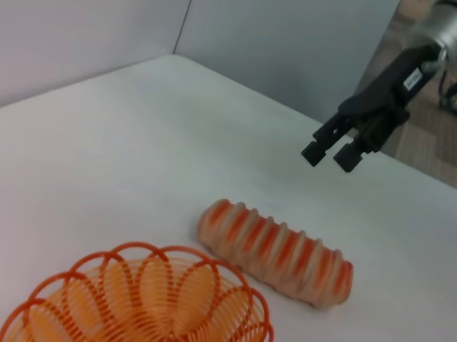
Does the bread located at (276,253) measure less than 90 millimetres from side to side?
Yes
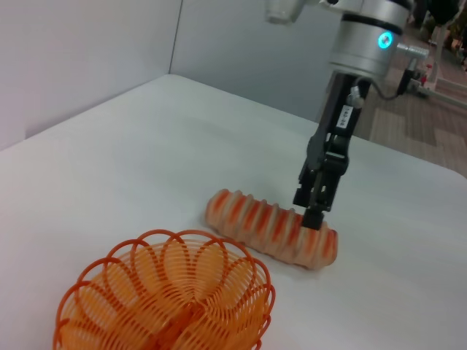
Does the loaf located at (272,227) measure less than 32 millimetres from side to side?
No
